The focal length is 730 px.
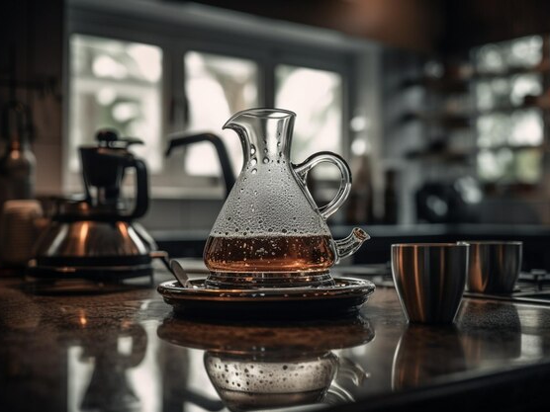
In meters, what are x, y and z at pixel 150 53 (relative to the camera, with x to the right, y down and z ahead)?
(-0.61, -0.74, 3.56)

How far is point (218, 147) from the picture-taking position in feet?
4.29

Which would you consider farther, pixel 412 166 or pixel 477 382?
pixel 412 166

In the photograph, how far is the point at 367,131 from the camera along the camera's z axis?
438 centimetres

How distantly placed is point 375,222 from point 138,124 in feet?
4.60

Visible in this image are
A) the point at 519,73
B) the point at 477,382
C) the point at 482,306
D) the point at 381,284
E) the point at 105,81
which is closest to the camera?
the point at 477,382

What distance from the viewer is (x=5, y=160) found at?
2.18 m

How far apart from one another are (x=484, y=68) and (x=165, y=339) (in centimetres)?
417

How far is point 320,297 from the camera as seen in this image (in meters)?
0.75

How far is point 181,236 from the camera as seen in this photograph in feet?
9.32

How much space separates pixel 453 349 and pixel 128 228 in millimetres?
792

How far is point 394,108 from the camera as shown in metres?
4.42

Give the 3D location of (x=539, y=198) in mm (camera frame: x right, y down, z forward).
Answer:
(1536, -46, 4220)

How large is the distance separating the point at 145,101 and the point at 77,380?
3.15 m

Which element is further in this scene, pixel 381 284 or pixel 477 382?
pixel 381 284

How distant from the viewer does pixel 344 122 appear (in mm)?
4391

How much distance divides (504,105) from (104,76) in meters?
2.36

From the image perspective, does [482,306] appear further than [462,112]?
No

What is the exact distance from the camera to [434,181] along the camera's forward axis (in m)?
4.51

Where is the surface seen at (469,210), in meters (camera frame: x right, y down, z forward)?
(1.19, 0.03, 4.47)

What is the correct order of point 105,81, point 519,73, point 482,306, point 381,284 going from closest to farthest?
point 482,306 → point 381,284 → point 105,81 → point 519,73

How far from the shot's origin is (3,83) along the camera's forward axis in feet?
9.32

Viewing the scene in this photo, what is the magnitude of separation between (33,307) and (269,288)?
319mm
